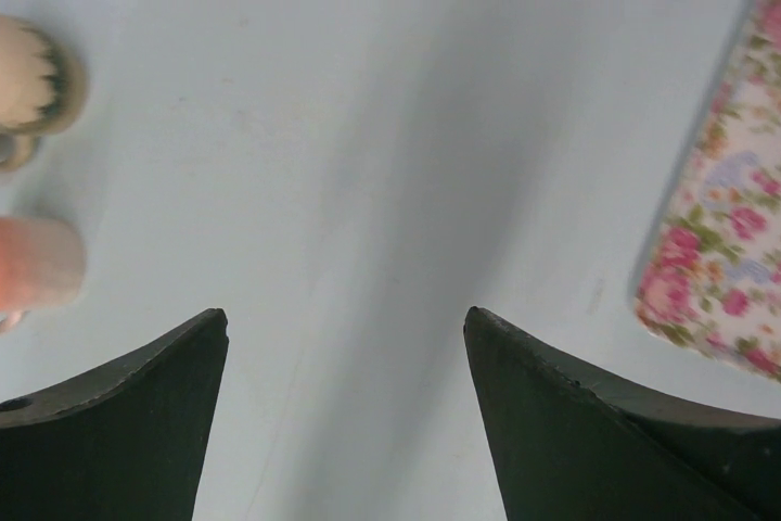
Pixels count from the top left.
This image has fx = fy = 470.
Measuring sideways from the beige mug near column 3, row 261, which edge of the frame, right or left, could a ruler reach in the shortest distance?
Left.
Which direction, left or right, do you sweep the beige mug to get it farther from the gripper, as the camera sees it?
Left.
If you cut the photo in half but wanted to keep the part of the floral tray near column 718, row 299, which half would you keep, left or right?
Right.
